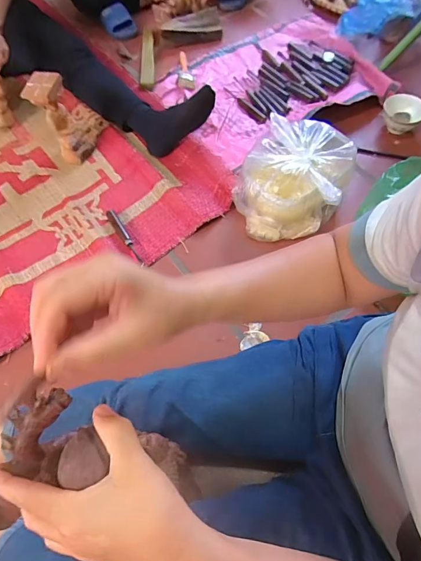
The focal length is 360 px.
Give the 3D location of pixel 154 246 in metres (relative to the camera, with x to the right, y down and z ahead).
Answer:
(-0.125, -0.074, 0.834)

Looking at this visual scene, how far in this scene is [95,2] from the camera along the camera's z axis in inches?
49.84

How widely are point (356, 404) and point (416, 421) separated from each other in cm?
12.4

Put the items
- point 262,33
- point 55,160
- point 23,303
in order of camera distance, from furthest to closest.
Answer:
point 262,33
point 55,160
point 23,303

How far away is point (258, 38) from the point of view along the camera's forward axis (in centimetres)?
115.8

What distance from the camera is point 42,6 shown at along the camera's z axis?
129.0 cm

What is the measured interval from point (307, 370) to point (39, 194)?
79.1 centimetres

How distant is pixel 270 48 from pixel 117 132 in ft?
1.797

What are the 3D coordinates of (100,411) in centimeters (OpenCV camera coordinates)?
(-8.2, 9.9, 26.7)

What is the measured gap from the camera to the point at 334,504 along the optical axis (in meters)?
0.393

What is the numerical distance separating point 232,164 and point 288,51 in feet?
1.572

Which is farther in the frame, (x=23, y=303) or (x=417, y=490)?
(x=23, y=303)

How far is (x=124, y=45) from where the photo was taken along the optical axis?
118.3 centimetres

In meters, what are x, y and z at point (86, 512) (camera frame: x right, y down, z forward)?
(-0.081, 0.153, 0.230)

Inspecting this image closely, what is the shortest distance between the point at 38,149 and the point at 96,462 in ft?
3.185

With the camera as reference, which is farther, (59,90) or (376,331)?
(59,90)

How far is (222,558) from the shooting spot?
0.749 feet

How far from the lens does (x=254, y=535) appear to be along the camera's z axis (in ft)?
1.260

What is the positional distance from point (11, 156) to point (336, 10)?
1073 mm

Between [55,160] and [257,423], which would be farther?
[55,160]

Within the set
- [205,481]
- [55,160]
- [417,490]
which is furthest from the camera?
[55,160]

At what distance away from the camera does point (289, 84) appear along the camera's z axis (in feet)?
3.424

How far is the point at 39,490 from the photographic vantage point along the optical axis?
0.246m
